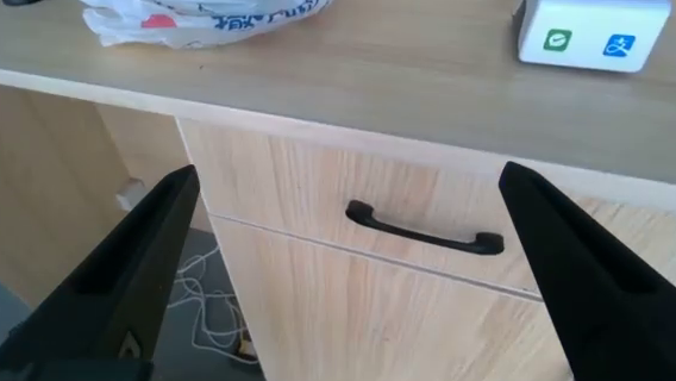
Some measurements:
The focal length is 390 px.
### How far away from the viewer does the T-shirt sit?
Can't see any T-shirt.

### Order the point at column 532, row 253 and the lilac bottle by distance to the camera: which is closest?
Not in the image.

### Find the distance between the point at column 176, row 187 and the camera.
0.107 m.

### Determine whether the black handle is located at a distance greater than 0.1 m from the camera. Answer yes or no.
Yes.

